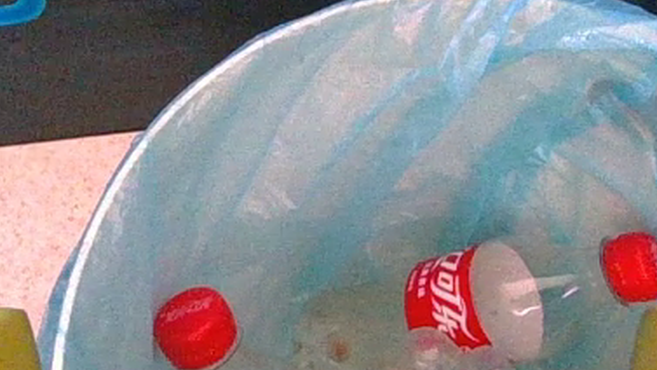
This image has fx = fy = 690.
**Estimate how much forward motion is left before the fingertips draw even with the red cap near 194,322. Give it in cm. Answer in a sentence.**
Along the tool axis, the red cap near 194,322 sits beyond the tool tip by 12.9 cm.

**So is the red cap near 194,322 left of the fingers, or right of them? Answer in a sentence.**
To grasp the red cap near 194,322, the jaws have to slide left.

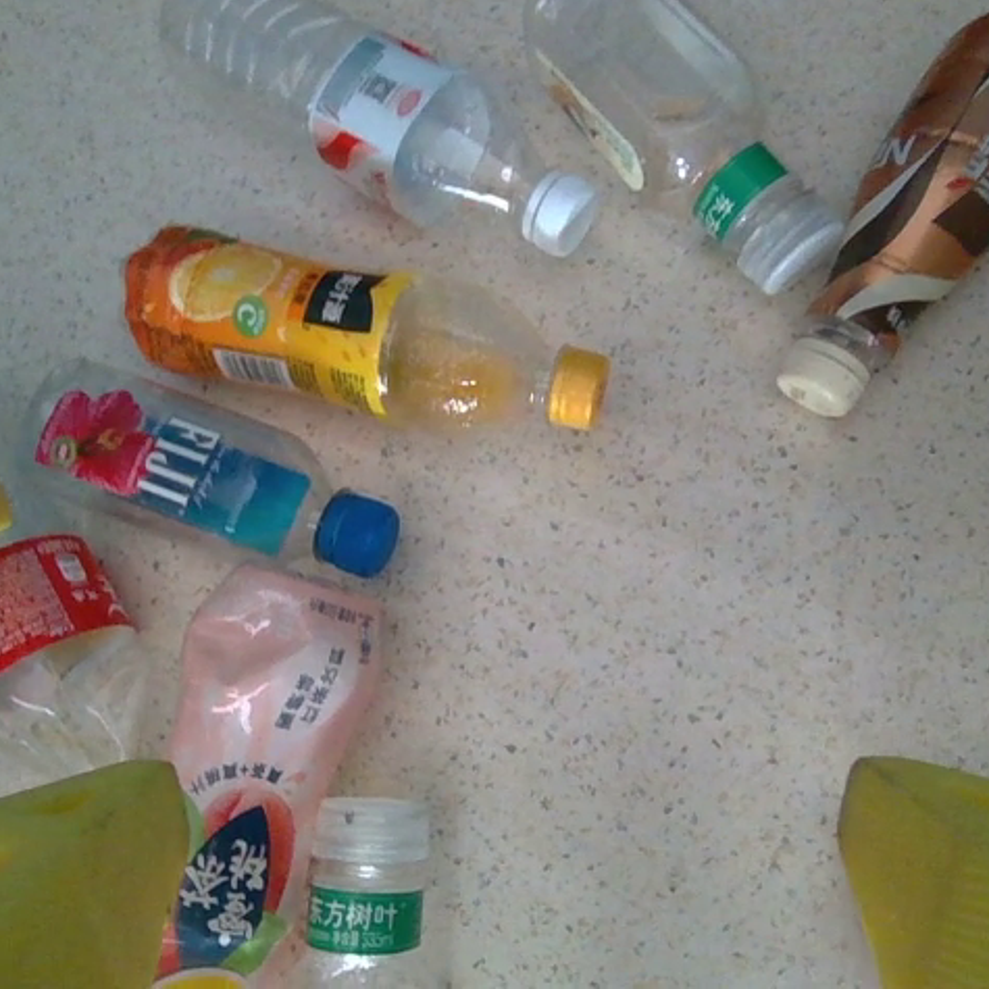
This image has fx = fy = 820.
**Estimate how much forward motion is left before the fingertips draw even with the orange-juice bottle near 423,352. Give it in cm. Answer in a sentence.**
Along the tool axis, the orange-juice bottle near 423,352 sits beyond the tool tip by 23.1 cm.

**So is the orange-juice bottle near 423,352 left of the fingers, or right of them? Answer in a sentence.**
To grasp the orange-juice bottle near 423,352, the jaws have to slide left.

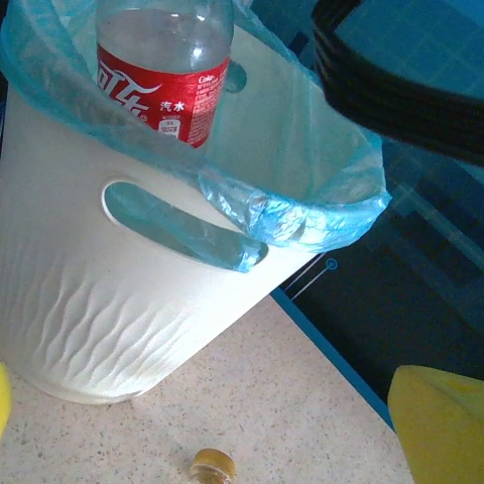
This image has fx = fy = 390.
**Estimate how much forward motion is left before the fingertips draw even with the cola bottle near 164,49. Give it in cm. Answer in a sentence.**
Along the tool axis, the cola bottle near 164,49 sits beyond the tool tip by 13.3 cm.

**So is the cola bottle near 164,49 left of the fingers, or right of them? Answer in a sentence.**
To grasp the cola bottle near 164,49, the jaws have to slide left.

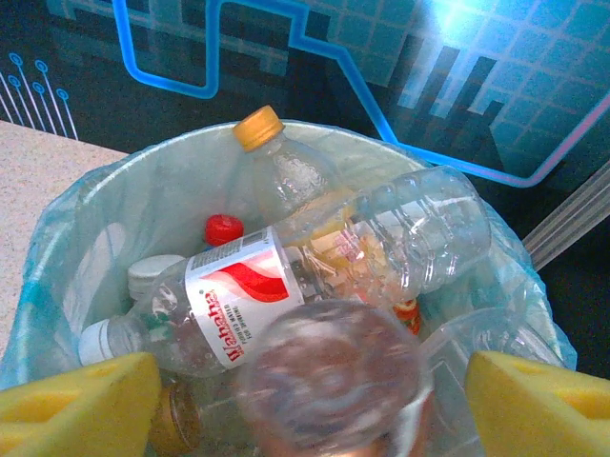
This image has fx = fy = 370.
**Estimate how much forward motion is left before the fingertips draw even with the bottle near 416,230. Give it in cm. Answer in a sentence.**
Along the tool axis, the bottle near 416,230 sits beyond the tool tip by 11.0 cm.

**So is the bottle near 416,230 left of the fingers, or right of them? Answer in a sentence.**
To grasp the bottle near 416,230, the jaws have to slide right.

